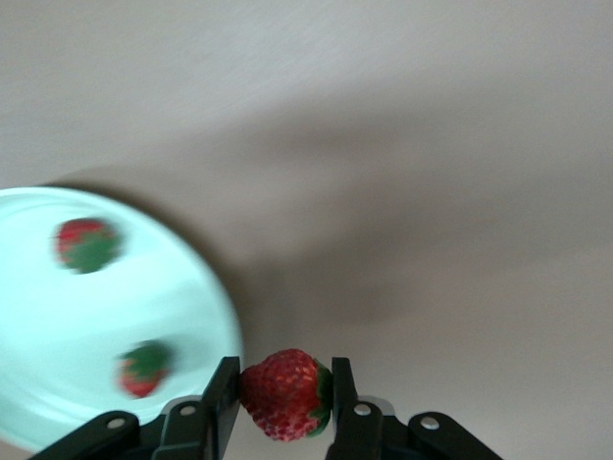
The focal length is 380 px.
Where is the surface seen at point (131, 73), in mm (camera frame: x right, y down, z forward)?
(-93, -84, 203)

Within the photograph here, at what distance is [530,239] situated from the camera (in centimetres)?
23.1

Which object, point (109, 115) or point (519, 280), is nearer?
point (109, 115)

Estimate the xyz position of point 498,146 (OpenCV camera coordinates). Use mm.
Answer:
(108, -47, 213)

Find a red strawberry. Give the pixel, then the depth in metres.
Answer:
(284, 395), 0.142 metres

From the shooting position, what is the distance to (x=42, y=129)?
214mm

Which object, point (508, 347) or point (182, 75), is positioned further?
point (508, 347)

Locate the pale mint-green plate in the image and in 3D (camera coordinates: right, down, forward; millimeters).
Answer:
(49, 320), at (-171, 60, 250)

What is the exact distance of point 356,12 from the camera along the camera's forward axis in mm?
192

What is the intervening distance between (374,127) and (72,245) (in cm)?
17.8

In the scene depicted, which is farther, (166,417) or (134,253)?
(134,253)

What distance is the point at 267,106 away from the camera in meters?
0.208

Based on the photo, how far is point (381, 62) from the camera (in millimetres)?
200

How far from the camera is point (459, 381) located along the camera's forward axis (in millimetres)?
268

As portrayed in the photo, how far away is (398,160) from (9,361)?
290 mm

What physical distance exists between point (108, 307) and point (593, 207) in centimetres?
30.8

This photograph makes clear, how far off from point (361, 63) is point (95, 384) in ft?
0.900

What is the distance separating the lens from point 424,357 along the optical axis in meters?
0.261

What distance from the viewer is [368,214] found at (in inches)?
8.96
